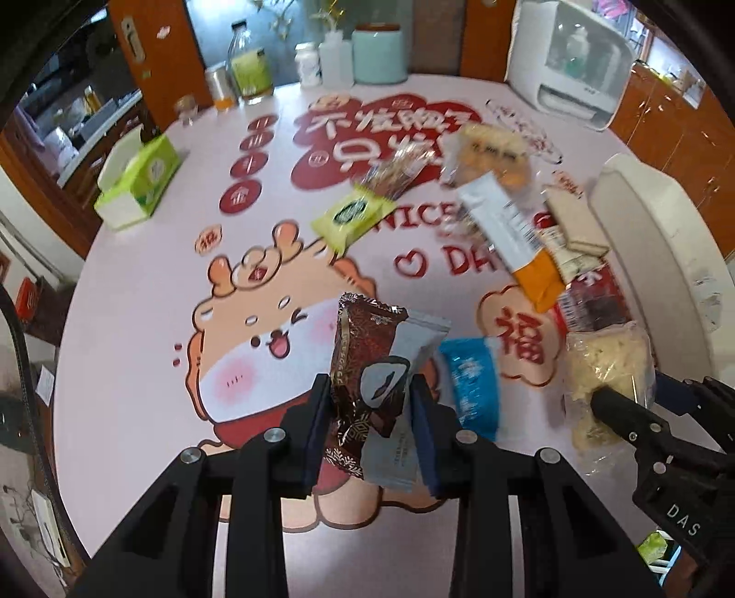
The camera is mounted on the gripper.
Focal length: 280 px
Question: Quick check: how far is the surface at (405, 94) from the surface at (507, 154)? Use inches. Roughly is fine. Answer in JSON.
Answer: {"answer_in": 11}

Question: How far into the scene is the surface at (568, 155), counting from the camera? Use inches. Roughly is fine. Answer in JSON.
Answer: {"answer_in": 13}

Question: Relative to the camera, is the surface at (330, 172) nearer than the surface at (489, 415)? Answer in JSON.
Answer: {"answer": false}

